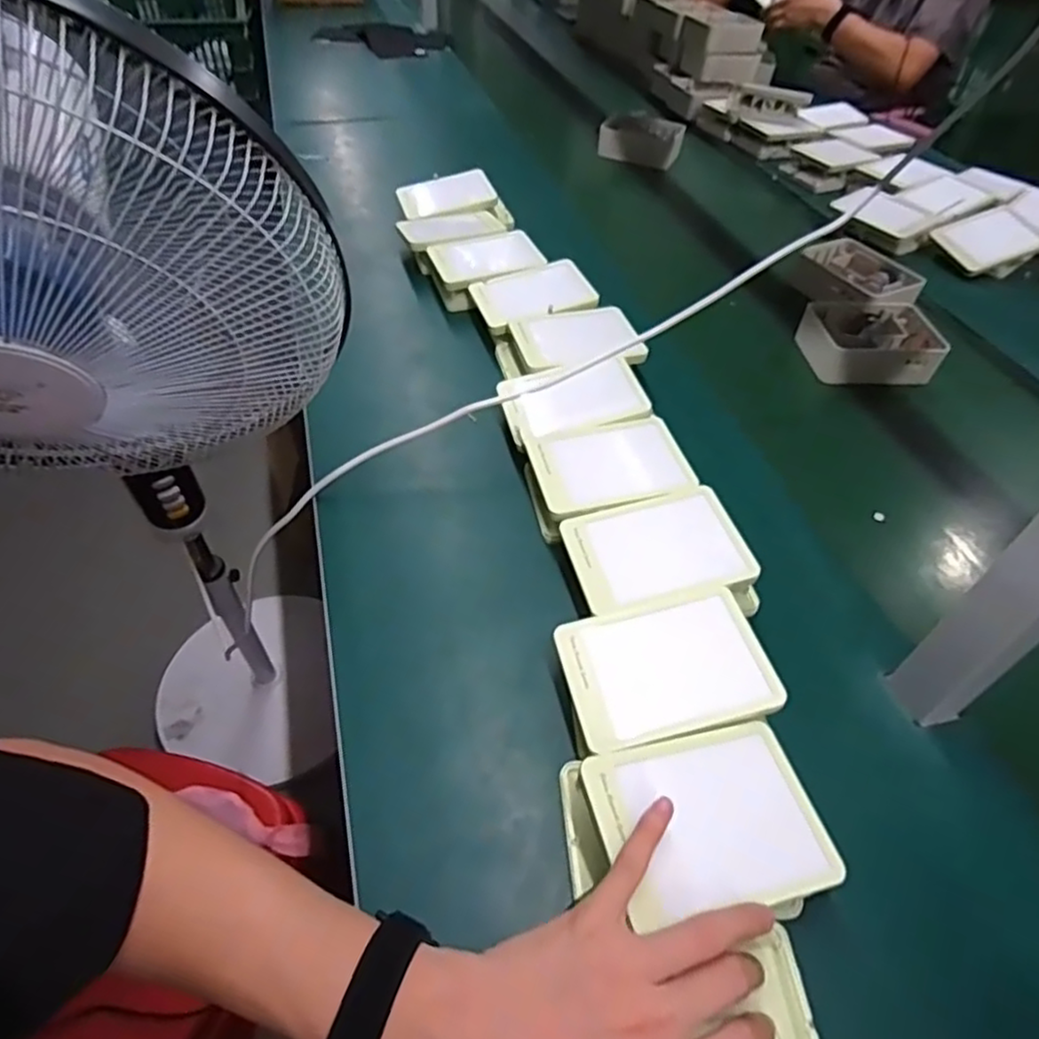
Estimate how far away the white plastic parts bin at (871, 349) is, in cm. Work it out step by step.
Endpoints: (795, 343), (948, 344)
True span ≈ 18.6 cm
Span in the image = √((948 − 795)² + (344 − 343)²) = 153 px
Focal length ≈ 660 px
Depth = focal length × true span / span in the image = 660 × 18.6 / 153 = 80.2 cm
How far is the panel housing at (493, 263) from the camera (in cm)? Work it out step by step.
Endpoints: (431, 273), (541, 253)
True span ≈ 14.2 cm
Span in the image = √((541 − 431)² + (273 − 253)²) = 112 px
Depth = focal length × true span / span in the image = 660 × 14.2 / 112 = 83.7 cm
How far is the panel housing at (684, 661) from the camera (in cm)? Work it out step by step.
Endpoints: (568, 692), (761, 646)
True span ≈ 13.8 cm
Span in the image = √((761 − 568)² + (692 − 646)²) = 198 px
Depth = focal length × true span / span in the image = 660 × 13.8 / 198 = 46.0 cm
